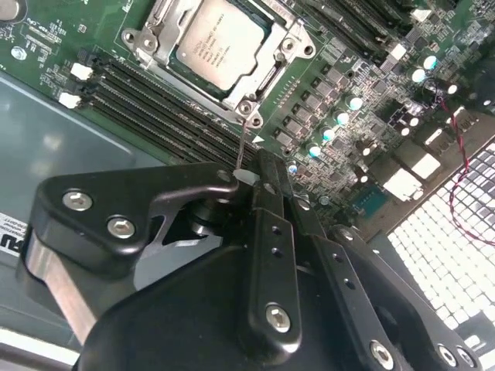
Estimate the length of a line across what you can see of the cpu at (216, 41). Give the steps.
Physical size: about 4.5 cm
Edges: (191, 23), (254, 67)
Apparent size = sqrt((254 - 191)^2 + (67 - 23)^2) = 77 px
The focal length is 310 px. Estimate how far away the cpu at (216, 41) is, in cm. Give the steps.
Distance = focal length * physical size / apparent size = 310 * 4.5 / 77 = 18.1 cm
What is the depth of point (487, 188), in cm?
17.3
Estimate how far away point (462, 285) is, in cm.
15.9
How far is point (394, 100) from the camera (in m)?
0.209
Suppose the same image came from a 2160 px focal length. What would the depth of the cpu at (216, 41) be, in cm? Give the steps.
Distance = focal length * physical size / apparent size = 2160 * 4.5 / 77 = 126.2 cm
